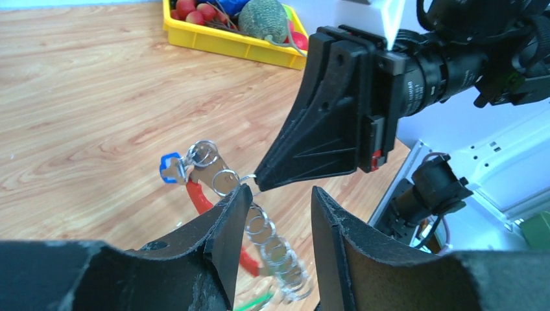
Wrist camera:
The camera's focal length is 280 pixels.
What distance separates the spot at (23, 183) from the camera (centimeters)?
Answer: The spot at (23, 183) appears at a camera distance of 33.3 centimeters.
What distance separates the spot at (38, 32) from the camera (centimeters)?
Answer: The spot at (38, 32) appears at a camera distance of 47.9 centimeters.
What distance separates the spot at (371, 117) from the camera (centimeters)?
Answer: The spot at (371, 117) appears at a camera distance of 19.6 centimeters.
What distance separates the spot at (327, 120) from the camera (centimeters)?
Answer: The spot at (327, 120) appears at a camera distance of 19.3 centimeters.
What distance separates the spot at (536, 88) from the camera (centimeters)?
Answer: The spot at (536, 88) appears at a camera distance of 22.0 centimeters.
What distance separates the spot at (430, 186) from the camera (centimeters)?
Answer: The spot at (430, 186) appears at a camera distance of 47.5 centimeters.
